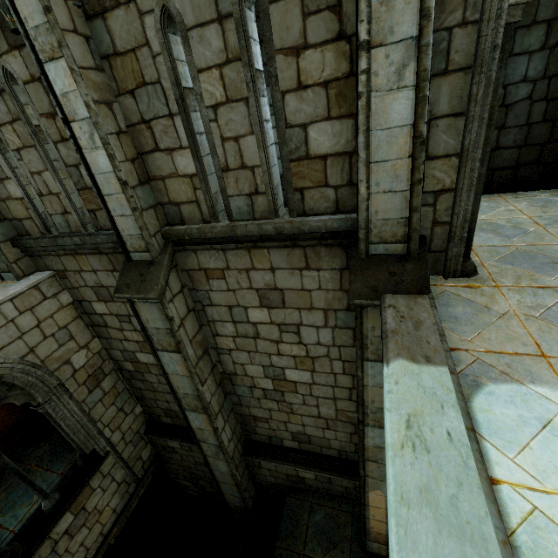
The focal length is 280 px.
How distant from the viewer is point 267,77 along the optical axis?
571 cm

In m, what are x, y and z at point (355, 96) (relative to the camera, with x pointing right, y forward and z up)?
(0.81, 2.98, 1.95)

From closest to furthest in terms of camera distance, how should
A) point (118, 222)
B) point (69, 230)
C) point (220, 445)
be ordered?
point (118, 222), point (69, 230), point (220, 445)

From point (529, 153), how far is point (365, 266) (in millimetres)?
4594

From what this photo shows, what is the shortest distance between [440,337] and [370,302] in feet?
2.82

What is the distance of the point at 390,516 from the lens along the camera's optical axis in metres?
1.52

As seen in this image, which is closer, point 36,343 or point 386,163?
point 386,163

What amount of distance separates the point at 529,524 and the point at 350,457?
5.81 meters

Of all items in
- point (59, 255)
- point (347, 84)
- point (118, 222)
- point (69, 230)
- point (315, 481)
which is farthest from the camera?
point (315, 481)

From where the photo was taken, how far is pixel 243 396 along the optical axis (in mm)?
6406

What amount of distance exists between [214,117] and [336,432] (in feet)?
21.0

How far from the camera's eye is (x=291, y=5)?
108 inches

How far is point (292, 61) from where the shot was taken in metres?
2.98

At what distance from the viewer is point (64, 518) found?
6121 millimetres

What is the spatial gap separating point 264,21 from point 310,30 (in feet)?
1.62

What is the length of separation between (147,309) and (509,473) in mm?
4719

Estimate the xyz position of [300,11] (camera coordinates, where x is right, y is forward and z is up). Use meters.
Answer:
(0.21, 2.75, 2.63)

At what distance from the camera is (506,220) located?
14.9 feet

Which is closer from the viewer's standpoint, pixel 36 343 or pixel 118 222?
pixel 118 222

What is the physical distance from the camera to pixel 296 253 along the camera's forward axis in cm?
410

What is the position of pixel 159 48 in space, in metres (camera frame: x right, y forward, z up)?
(-1.38, 3.24, 2.68)

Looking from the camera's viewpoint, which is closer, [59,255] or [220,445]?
[59,255]

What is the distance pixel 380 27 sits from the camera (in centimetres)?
236
